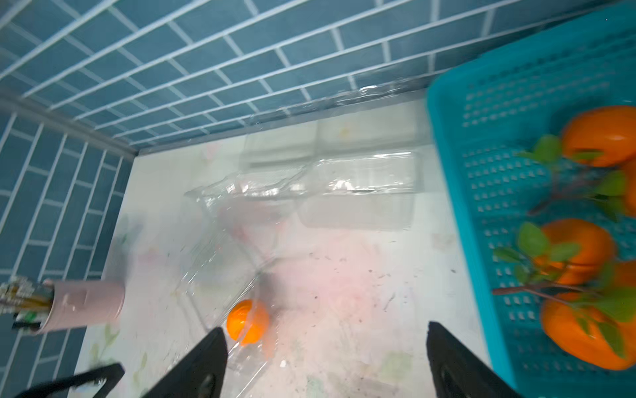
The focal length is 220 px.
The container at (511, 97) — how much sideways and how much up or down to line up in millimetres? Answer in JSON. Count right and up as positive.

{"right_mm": 227, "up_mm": 77}

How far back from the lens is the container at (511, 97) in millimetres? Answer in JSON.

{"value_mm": 269}

